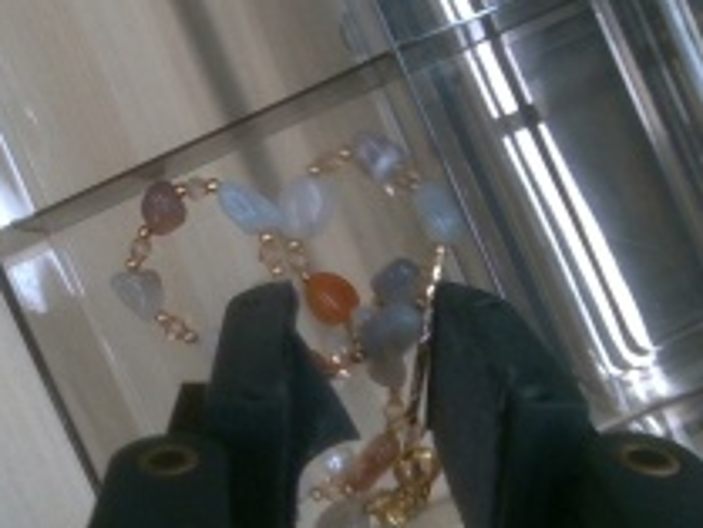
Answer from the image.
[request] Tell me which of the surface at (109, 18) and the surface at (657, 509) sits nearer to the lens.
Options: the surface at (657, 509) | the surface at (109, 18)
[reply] the surface at (657, 509)
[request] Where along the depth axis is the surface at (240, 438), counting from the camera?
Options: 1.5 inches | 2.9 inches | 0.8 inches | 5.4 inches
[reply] 2.9 inches
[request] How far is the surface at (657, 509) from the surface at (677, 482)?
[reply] 0.2 inches
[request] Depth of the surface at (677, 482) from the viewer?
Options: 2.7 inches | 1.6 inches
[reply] 2.7 inches
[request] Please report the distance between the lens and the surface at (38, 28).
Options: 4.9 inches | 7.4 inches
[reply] 7.4 inches
